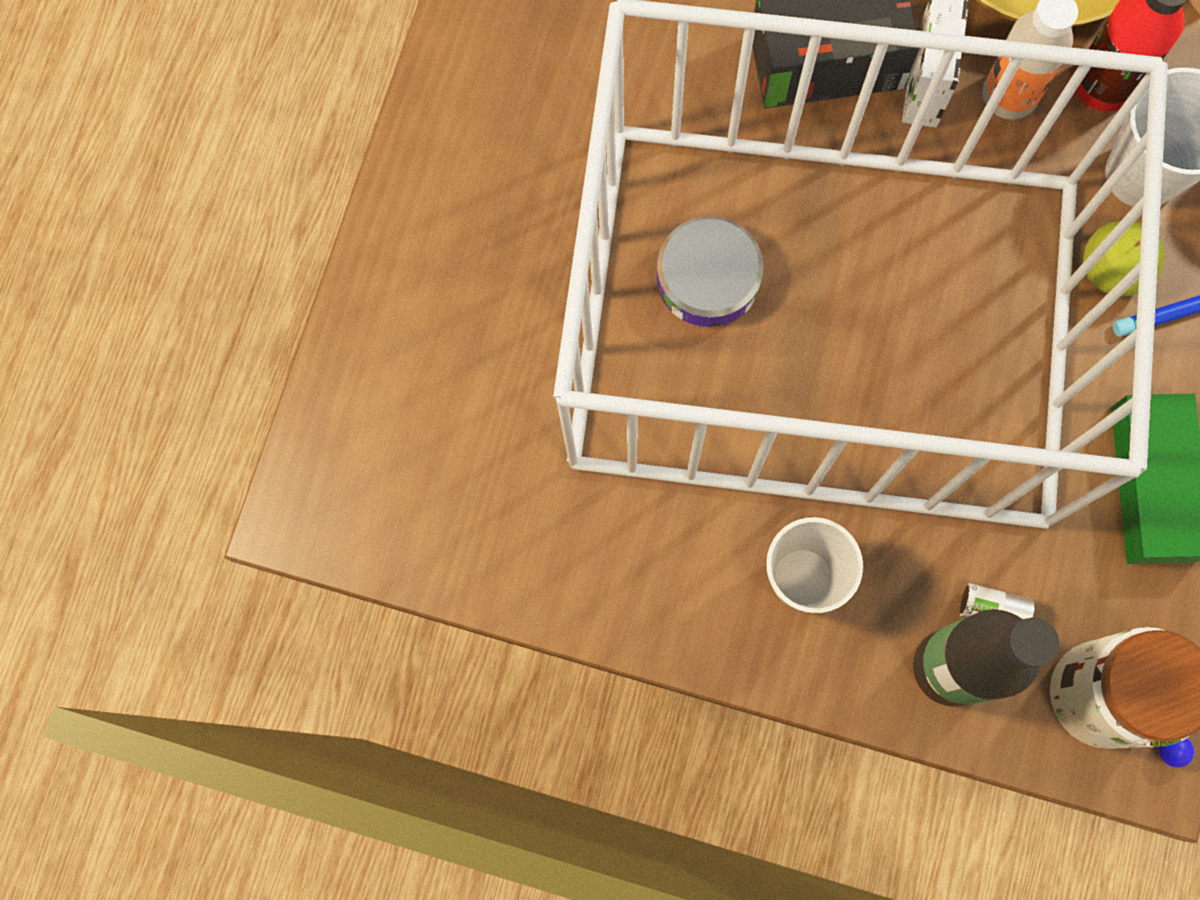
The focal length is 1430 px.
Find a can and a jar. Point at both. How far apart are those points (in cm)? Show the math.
Can: pixel (709, 271), depth ~ 113.9 cm
Jar: pixel (1129, 689), depth ~ 96.9 cm
Offset in the image plane ~ 40.8 cm
Depth offset = 113.9 - 96.9 = 17.0 cm
Distance = sqrt(offset in the image plane**2 + depth offset**2) = sqrt(40.8**2 + 17.0**2) = 44.2 cm
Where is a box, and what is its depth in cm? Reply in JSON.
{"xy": [834, 55], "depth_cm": 113.7}
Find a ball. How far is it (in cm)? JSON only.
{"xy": [1177, 753], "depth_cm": 106.1}
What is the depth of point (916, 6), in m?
1.22
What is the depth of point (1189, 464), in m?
1.09
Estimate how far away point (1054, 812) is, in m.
1.93
